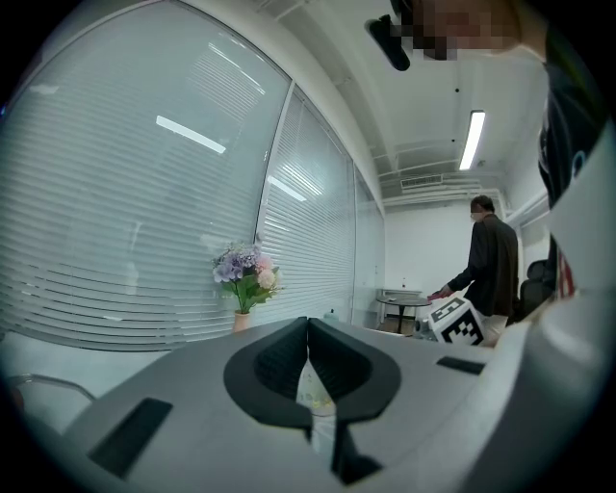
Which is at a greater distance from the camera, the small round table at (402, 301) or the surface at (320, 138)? The small round table at (402, 301)
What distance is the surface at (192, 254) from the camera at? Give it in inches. 14.3 inches
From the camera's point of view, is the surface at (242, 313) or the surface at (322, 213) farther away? The surface at (322, 213)
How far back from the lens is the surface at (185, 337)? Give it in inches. 12.4 inches
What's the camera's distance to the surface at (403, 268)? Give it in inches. 108.4 inches
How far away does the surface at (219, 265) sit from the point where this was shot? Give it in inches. 12.9 inches
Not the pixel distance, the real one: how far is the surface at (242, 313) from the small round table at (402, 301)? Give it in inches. 78.6 inches
